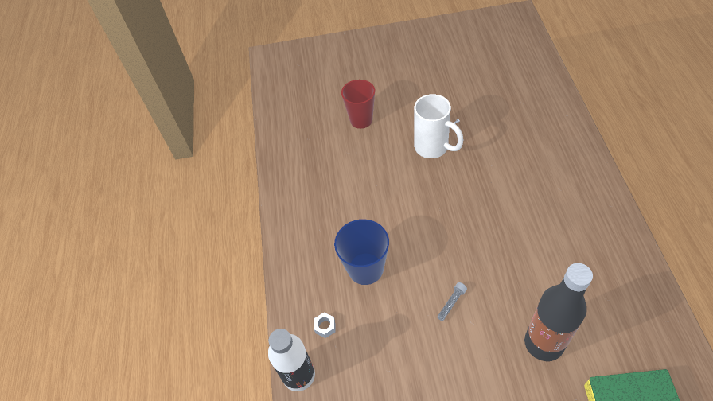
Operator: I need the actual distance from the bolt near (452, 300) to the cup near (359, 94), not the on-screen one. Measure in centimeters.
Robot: About 45.8 cm
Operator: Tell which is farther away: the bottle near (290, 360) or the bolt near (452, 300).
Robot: The bolt
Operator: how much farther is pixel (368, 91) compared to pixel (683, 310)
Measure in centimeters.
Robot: About 23.4 cm
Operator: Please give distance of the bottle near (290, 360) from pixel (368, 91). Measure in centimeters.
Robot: About 56.6 cm
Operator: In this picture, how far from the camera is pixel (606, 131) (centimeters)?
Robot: About 205.2 cm
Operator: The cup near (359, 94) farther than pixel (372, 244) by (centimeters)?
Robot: About 17.6 cm
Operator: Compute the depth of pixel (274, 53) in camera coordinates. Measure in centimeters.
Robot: About 131.1 cm
